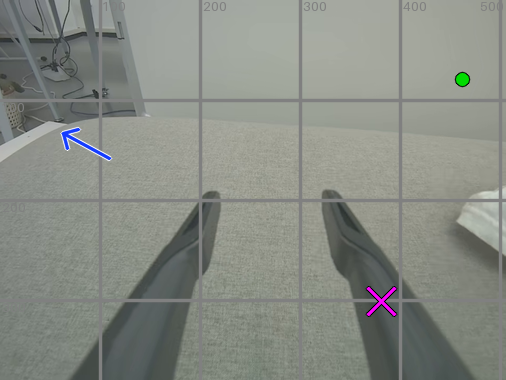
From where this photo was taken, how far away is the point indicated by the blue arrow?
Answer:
Around 36.6 cm.
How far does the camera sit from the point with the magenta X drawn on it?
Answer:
It's roughly 6.2 cm from the lens.
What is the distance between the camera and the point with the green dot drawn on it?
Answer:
Roughly 51.3 cm.
